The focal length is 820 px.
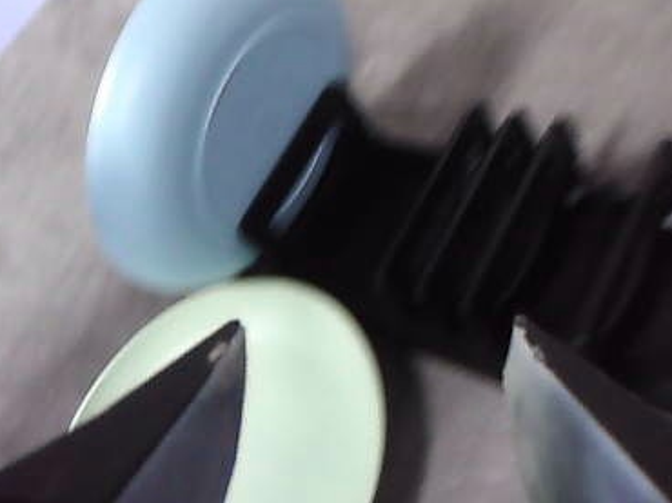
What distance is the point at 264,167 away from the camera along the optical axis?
0.430m

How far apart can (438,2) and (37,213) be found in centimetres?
35.6

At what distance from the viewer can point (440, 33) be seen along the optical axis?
1.800 feet

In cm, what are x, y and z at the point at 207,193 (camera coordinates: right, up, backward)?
(-6.0, 2.8, -38.8)

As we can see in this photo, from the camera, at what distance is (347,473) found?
0.410 meters

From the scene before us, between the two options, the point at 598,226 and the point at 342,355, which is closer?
the point at 598,226

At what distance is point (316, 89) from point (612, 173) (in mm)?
166

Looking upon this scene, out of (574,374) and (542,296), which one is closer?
(574,374)

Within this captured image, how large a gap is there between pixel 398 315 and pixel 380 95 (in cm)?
20.2

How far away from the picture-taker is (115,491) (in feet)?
0.274

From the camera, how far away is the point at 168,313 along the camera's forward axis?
50.2 cm

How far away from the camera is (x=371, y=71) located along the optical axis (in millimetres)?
562

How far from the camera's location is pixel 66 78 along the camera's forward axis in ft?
2.492

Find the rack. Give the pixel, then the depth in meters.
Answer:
(583, 242), 0.404 meters

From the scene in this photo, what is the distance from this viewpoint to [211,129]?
14.40 inches

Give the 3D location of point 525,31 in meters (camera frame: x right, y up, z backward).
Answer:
(0.122, 0.141, -0.510)

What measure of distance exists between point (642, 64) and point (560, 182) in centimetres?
11.0

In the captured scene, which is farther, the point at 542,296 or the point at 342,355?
the point at 342,355
